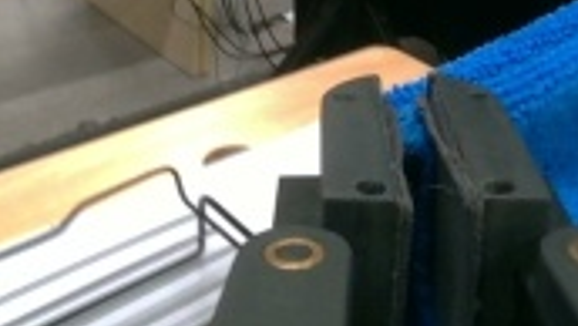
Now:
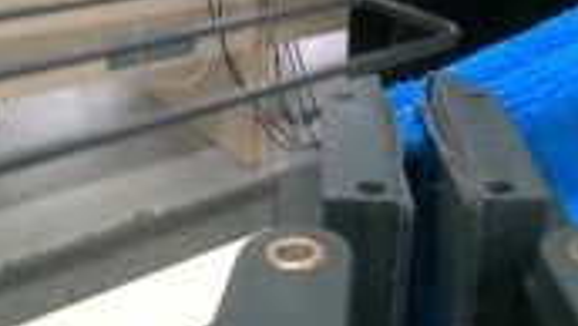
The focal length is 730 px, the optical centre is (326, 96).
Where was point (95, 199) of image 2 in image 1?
[36, 109]
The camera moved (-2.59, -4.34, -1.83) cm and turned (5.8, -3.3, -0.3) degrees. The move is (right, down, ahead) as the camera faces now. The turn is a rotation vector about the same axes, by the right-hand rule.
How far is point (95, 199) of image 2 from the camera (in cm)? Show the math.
Match in image 1: (36, 109)
Lens distortion: small
Corrected for the turn = (36, 109) rotated by (-5.8, 3.3, 0.3) degrees = (82, 181)
Disparity in y = 181 − 199 = -18 px
Pixels from centre = 181 − 96 = 85 px
Depth = (focal length × move down − pixels from centre × move ahead) ÷ disparity = (730 × (-4.34) − 85 × (-1.83)) ÷ (-18) = (-3168.2 − (-155.55)) ÷ (-18) = -3012.65 ÷ (-18) = 167.4 cm
